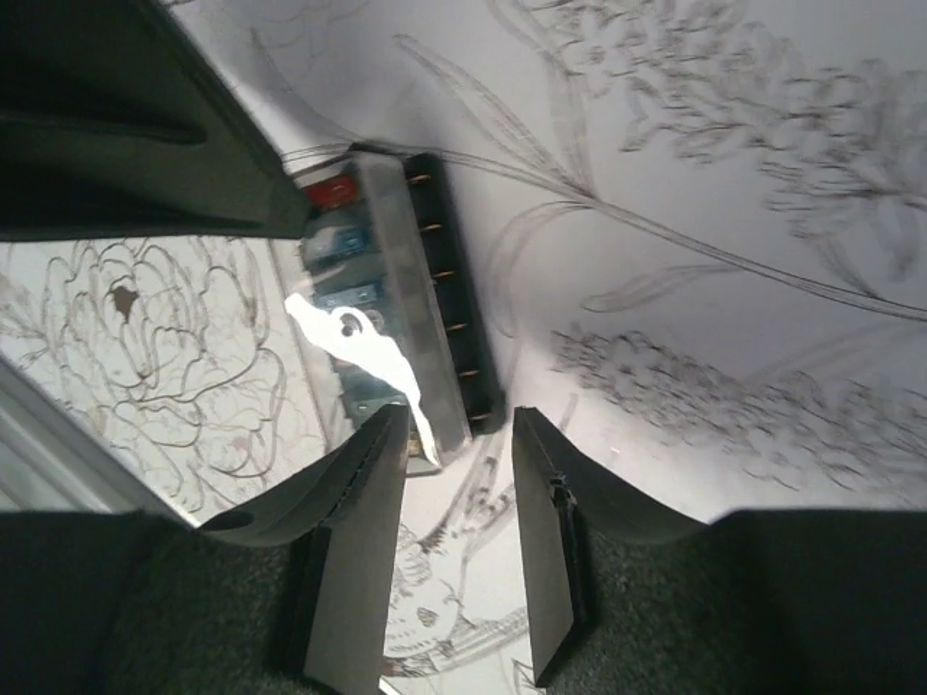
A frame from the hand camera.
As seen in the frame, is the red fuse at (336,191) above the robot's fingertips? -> Yes.
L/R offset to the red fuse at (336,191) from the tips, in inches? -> Left: 1.3 in.
